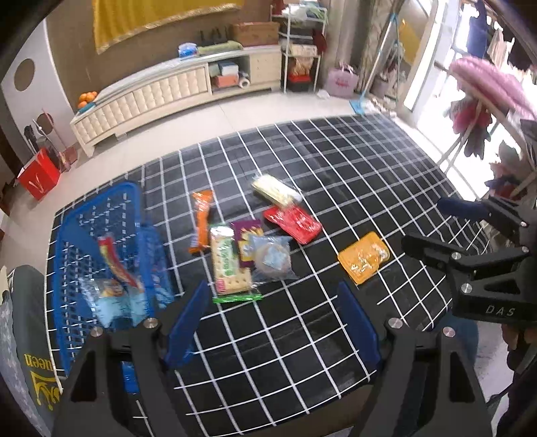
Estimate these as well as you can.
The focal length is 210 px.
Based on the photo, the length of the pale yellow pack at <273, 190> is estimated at 0.090 m.
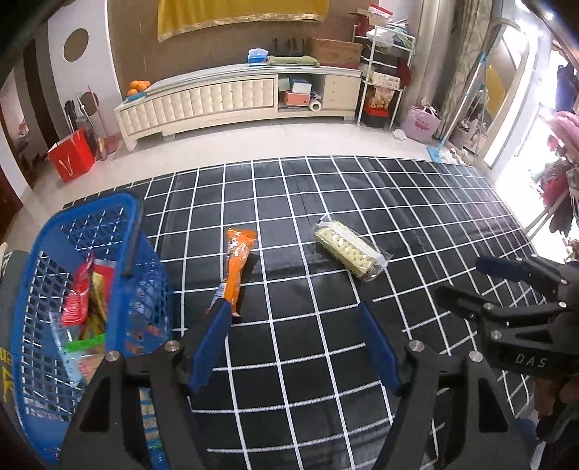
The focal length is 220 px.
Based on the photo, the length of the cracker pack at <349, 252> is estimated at 0.099 m.
